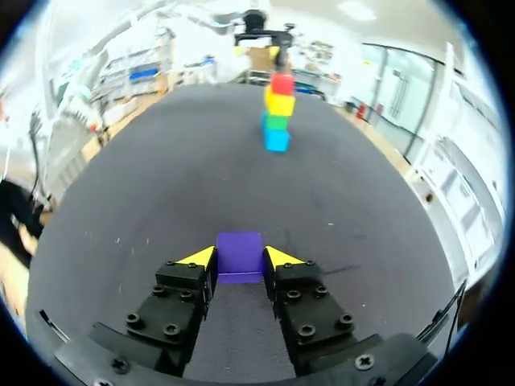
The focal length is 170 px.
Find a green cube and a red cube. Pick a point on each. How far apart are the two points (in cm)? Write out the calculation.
Green cube: at (276, 122), depth ≈ 25.3 cm
Red cube: at (282, 82), depth ≈ 21.7 cm
Gap across the image ≈ 5.6 cm
Depth gap = 25.3 - 21.7 = 3.6 cm
Straight-line distance = sqrt(gap across the image^2 + depth gap^2) = sqrt(5.6^2 + 3.6^2) = 6.7 cm
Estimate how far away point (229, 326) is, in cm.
9.7
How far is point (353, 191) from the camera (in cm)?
22.1
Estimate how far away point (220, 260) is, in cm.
9.9
